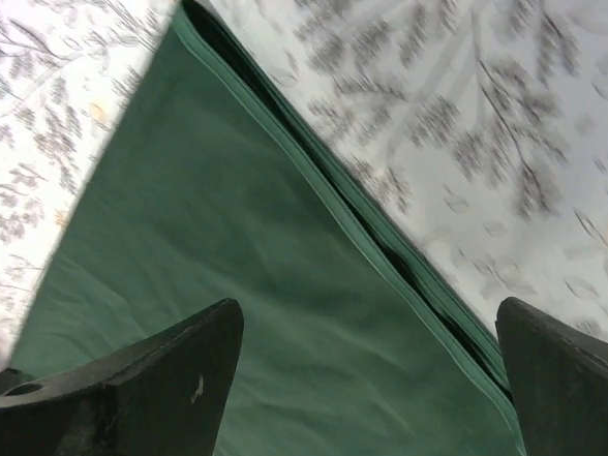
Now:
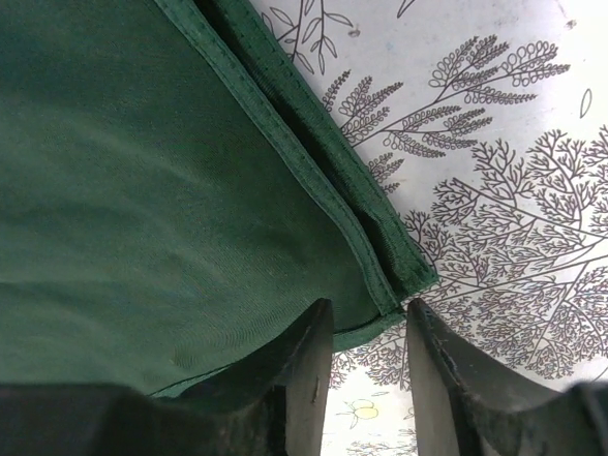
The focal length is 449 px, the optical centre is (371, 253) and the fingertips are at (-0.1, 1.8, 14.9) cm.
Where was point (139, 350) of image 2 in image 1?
out of view
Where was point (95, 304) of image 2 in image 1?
[325, 428]
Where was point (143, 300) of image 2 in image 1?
[354, 431]
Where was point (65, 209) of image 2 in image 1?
[312, 367]
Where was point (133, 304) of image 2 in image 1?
[348, 433]
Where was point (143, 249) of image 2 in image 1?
[356, 398]
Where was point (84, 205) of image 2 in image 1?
[322, 367]
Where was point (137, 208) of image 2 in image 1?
[354, 372]
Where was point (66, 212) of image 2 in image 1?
[313, 369]
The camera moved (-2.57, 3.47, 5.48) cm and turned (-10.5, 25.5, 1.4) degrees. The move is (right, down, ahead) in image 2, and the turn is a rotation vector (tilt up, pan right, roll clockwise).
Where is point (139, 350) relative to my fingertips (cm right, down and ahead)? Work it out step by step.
Same point in image 1: out of view, so can't triangulate
Depth by eye ≈ 18.3 cm
Right of the camera ≈ -9.6 cm
Down from the camera ≈ 4.0 cm
Offset = (right, down, depth) - fingertips = (-9.6, 4.0, 18.3) - (-0.1, 1.8, 14.9) = (-9.5, 2.2, 3.4) cm
Between the fingers? no
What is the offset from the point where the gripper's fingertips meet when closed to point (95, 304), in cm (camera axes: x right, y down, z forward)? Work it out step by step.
Same point in image 1: (325, 428)
Lens distortion: small
Without the rotation = (325, 428) rotated by (10.5, -25.5, -1.4) degrees = (111, 361)
Disparity in y = 361 - 304 = 57 px
Pixels from centre = 361 - 253 = 108 px
Depth = (focal length × move down - pixels from centre × move ahead) / disparity = (449 × 3.47 - 108 × 5.48) / 57 = (1558.03 - 591.84) / 57 = 966.19 / 57 = 17.0 cm
Right of the camera ≈ -10.6 cm
Down from the camera ≈ 2.0 cm
Offset = (right, down, depth) - fingertips = (-10.6, 2.0, 17.0) - (-0.1, 1.8, 14.9) = (-10.5, 0.2, 2.1) cm
Between the fingers? no
